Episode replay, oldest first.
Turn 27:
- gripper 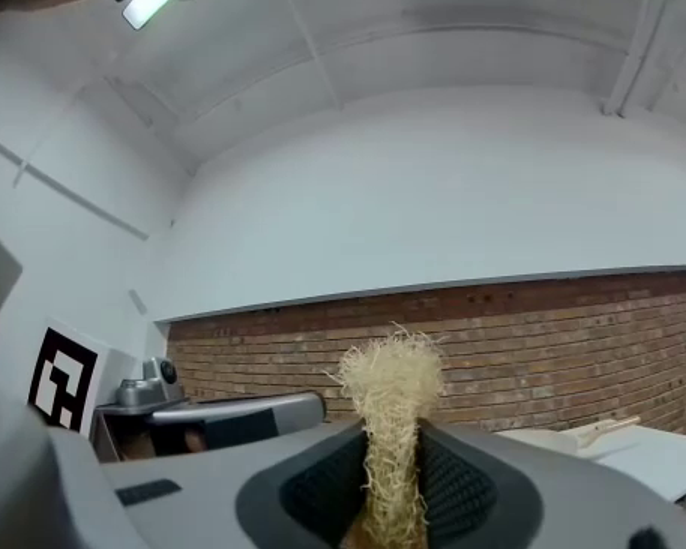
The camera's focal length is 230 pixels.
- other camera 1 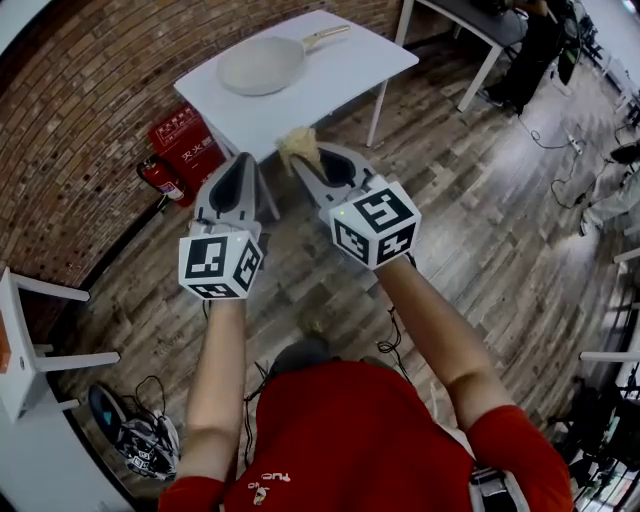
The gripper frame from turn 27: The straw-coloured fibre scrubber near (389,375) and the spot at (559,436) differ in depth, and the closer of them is the straw-coloured fibre scrubber near (389,375).
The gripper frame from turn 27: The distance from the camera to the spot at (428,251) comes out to 0.987 m.
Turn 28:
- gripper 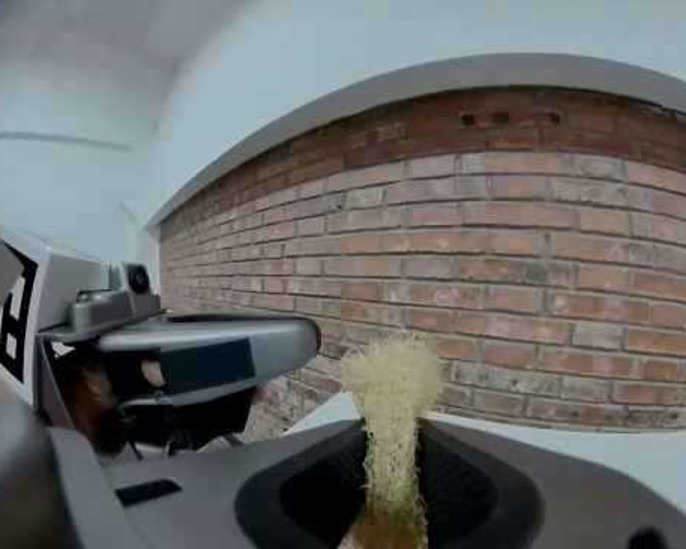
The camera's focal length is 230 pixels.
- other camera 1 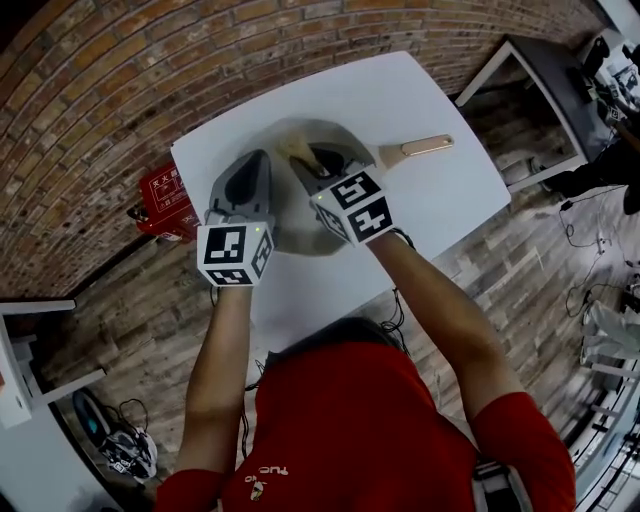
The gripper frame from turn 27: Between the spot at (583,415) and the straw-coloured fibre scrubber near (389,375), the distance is 1.248 m.
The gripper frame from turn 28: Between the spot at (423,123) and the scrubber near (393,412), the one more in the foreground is the scrubber near (393,412).
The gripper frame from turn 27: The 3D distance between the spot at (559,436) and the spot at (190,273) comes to 2.224 m.
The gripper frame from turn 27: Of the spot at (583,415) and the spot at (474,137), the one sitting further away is the spot at (474,137).
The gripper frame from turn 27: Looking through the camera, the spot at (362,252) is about 1.115 m away.
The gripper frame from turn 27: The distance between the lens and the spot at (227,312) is 1.388 m.
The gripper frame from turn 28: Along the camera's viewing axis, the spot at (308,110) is 0.555 m out.
